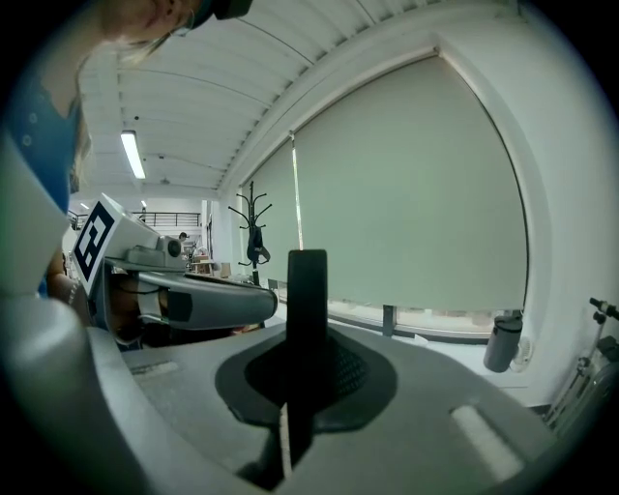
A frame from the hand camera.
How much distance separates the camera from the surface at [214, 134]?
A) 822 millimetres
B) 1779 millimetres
B
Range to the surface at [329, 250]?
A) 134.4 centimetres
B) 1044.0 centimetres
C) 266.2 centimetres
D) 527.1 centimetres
A
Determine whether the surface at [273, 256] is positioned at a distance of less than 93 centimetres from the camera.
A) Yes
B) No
B
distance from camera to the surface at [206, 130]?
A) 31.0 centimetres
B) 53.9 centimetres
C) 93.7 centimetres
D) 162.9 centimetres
D
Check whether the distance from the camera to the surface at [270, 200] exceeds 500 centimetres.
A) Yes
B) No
B
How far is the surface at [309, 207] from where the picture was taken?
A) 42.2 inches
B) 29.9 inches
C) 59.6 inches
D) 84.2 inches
C
